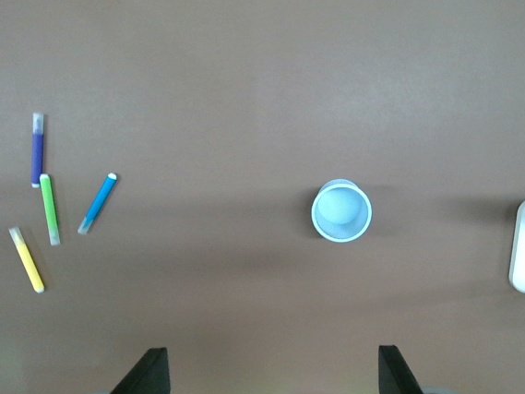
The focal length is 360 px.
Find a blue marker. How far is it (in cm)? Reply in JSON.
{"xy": [107, 185], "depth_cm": 64.2}
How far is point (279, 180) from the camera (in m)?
0.63
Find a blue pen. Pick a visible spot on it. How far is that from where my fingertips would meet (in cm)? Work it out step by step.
Where the fingertips would meet: at (273, 352), depth ≈ 16.4 cm
Blue pen: at (38, 116), depth ≈ 62.9 cm
Ahead = object depth − fingertip depth = 62.9 − 16.4 = 46.5 cm
Right of the fingertips ≈ -45.0 cm
Down from the fingertips ≈ -24.7 cm
Total distance = √(ahead² + right² + down²) = √(46.5² + (-45.0)² + (-24.7)²) = 69.3 cm
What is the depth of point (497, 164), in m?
0.60
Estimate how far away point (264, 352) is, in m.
0.71
